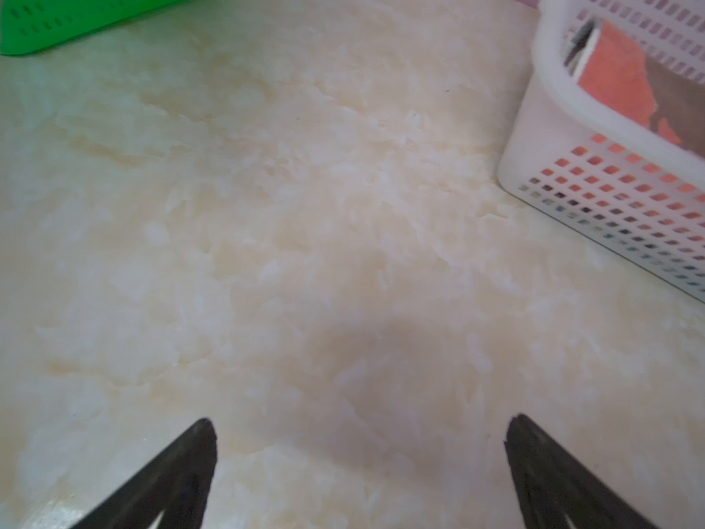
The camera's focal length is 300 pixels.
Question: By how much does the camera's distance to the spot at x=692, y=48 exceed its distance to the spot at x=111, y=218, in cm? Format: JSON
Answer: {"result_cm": 7.0}

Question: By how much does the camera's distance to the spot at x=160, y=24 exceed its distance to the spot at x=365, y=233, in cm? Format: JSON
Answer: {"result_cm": 3.3}

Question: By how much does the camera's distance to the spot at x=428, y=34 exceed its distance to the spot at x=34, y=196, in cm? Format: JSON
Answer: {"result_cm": 10.0}

